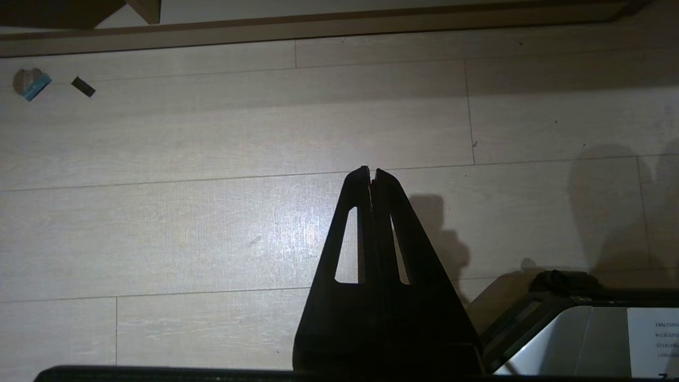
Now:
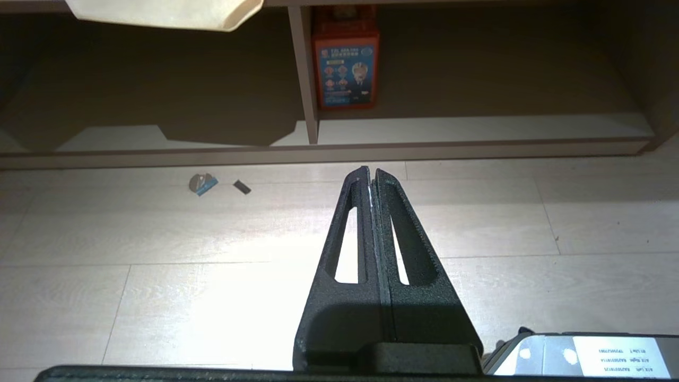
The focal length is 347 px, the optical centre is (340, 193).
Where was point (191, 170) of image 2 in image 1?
[13, 64]
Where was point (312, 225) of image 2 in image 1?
[175, 135]
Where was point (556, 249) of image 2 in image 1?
[471, 157]
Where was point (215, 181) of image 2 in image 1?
[47, 80]
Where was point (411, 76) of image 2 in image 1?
out of view
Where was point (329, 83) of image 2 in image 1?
out of view
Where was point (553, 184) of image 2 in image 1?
[487, 68]
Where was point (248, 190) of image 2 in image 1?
[91, 90]
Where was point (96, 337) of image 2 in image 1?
out of view
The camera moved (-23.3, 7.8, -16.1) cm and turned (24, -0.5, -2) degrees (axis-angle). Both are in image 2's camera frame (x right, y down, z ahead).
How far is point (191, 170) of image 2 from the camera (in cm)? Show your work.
Match in image 1: (13, 64)
Lens distortion: small
With the camera's turn undone = (13, 64) rotated by (-24, 0.5, 2) degrees = (42, 205)
Parallax in x = 42 - 191 = -149 px
Pixels from centre = 42 - 340 = -298 px
Depth = (focal length × move right - pixels from centre × move ahead) / parallax = (347 × (-23.3) - (-298) × (-16.1)) / (-149) = (-8085.1 - 4797.8) / (-149) = -12882.9 / (-149) = 86.5 cm
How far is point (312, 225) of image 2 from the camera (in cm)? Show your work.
Match in image 1: (175, 135)
Lens distortion: small
With the camera's turn undone = (175, 135) rotated by (-24, 0.5, 2) degrees = (176, 277)
Parallax in x = 176 - 312 = -136 px
Pixels from centre = 176 - 340 = -164 px
Depth = (focal length × move right - pixels from centre × move ahead) / parallax = (347 × (-23.3) - (-164) × (-16.1)) / (-136) = (-8085.1 - 2640.4) / (-136) = -10725.5 / (-136) = 78.9 cm
